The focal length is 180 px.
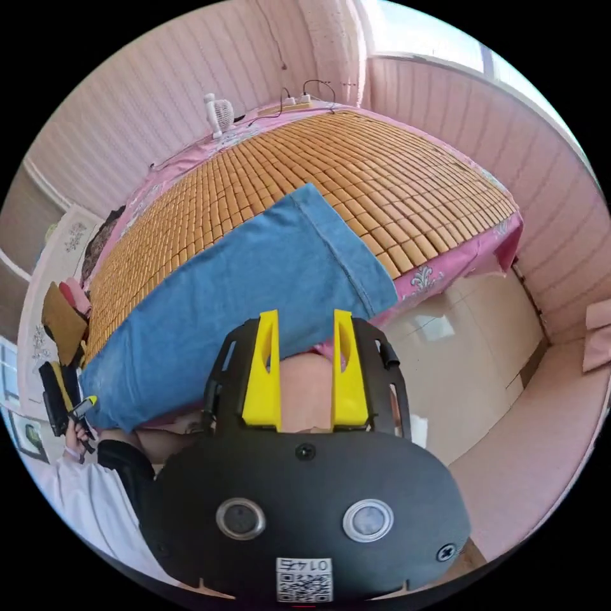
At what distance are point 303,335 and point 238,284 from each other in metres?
0.124

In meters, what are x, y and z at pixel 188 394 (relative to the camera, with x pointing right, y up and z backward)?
(-0.196, -0.139, -0.243)

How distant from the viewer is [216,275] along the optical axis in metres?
0.268

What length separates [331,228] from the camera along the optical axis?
0.242 meters

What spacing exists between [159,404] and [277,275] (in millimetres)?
330

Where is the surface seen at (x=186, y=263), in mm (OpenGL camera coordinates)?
(-232, 93, -296)

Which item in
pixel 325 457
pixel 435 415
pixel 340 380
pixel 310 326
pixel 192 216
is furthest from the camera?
pixel 435 415

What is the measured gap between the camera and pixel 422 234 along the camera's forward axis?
21.1 centimetres

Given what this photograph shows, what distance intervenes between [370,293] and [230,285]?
0.653 ft

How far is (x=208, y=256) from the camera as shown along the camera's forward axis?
285 mm

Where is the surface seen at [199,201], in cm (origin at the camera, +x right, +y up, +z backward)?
(-29.1, 30.2, -38.6)

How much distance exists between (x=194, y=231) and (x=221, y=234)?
0.325 feet

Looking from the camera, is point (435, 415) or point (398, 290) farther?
point (435, 415)

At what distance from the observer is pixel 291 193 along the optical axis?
27.6 cm

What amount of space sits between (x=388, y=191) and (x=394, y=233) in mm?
105

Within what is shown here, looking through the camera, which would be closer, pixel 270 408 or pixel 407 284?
pixel 270 408

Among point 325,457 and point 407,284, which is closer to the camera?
point 325,457

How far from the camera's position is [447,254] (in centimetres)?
20.4

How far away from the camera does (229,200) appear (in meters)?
0.339

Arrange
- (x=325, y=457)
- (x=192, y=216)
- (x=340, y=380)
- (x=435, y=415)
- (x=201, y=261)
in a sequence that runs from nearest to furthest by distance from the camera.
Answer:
(x=325, y=457) → (x=340, y=380) → (x=201, y=261) → (x=192, y=216) → (x=435, y=415)

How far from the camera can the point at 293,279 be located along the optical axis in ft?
0.774

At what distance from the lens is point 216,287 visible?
0.261 metres

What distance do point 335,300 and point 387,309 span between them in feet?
0.251
